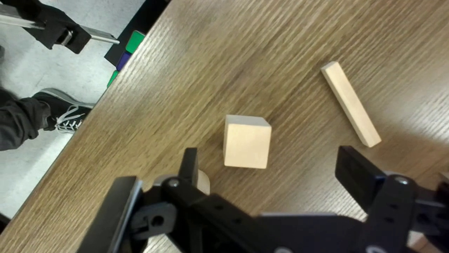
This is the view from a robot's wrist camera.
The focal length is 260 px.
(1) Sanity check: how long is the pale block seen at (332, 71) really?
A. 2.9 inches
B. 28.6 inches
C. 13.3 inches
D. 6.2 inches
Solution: A
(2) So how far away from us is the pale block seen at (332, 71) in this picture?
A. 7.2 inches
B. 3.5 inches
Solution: A
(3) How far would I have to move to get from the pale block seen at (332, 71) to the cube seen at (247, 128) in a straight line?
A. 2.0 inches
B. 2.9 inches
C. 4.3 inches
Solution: B
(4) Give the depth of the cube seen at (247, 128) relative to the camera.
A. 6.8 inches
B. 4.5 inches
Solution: A
